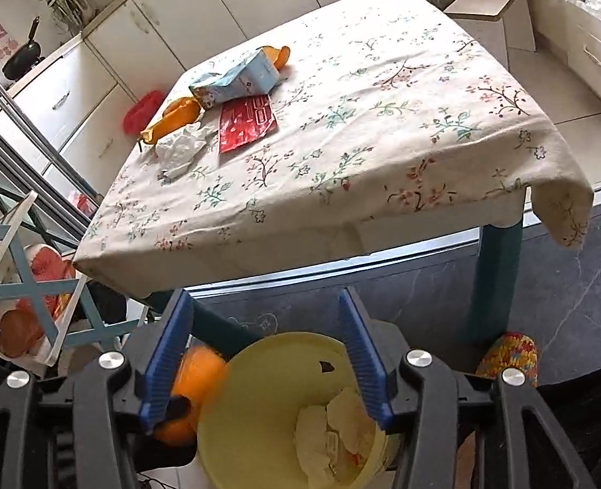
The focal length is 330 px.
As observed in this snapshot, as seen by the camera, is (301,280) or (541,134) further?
(301,280)

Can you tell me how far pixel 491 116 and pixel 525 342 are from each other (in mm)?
399

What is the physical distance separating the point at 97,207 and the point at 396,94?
3.057 ft

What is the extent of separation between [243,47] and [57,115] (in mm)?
1119

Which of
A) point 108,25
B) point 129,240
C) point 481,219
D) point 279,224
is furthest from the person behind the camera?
point 108,25

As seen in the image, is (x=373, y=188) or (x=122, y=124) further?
(x=122, y=124)

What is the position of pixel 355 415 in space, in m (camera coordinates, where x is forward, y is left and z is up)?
(0.455, -0.089, -0.261)

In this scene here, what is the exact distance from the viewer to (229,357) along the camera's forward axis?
0.575m

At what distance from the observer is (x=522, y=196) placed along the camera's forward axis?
17.7cm

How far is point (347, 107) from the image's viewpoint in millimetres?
270

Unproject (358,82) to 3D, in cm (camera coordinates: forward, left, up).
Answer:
(29.0, -5.9, 15.4)

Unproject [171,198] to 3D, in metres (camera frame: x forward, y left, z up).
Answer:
(0.317, 0.131, 0.046)

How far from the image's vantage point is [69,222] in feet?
2.229

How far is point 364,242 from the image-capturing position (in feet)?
0.768

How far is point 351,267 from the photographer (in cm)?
69.8

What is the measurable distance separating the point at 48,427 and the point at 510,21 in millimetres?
1263

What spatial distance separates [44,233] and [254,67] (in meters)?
0.545

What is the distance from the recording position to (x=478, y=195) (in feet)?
0.610

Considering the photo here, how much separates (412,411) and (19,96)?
1.580 m

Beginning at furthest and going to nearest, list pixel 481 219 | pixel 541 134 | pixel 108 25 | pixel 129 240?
1. pixel 108 25
2. pixel 129 240
3. pixel 481 219
4. pixel 541 134

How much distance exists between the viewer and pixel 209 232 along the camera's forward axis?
25.7cm

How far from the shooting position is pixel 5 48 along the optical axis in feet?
3.669

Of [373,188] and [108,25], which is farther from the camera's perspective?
[108,25]
